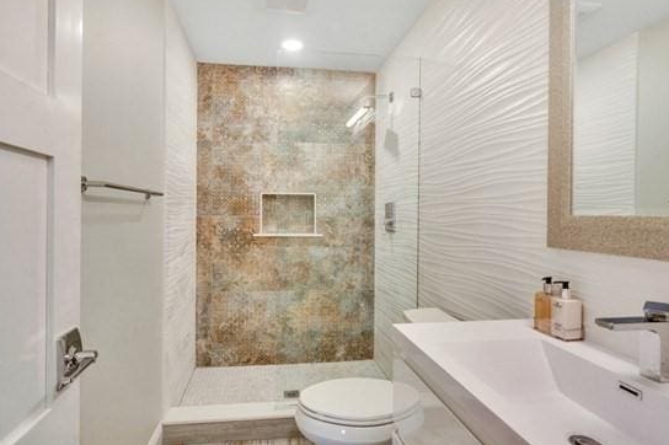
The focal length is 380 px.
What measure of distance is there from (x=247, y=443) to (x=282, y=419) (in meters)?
0.21

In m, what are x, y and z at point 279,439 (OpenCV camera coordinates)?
(-0.30, 1.18, 2.07)

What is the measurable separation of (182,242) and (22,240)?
1.88 meters

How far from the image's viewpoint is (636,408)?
77 centimetres

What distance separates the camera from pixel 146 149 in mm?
1669

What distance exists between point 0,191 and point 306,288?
214 centimetres

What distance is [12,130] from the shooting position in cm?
53

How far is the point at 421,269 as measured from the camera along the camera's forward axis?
2135 millimetres

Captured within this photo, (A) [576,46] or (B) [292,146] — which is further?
(B) [292,146]

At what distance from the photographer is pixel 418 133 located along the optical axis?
218 centimetres

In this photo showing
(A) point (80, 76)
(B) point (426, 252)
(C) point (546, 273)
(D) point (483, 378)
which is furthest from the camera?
(B) point (426, 252)

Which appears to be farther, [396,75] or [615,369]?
[396,75]

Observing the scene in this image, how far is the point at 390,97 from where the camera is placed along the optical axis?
2444 mm

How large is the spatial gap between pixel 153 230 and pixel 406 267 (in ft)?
4.65

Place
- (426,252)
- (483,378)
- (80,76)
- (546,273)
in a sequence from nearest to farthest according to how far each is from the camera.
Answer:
(80,76), (483,378), (546,273), (426,252)

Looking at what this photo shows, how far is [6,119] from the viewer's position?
1.71 ft

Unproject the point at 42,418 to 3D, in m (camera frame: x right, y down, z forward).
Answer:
(-0.50, 0.33, 0.63)

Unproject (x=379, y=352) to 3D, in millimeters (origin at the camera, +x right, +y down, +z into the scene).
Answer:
(304, 887, 2617)

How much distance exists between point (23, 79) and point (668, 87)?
1259mm

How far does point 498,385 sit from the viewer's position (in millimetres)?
974

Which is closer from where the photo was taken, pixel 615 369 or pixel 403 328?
pixel 615 369

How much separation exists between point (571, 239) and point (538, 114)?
1.37 feet

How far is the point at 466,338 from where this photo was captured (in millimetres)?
1030
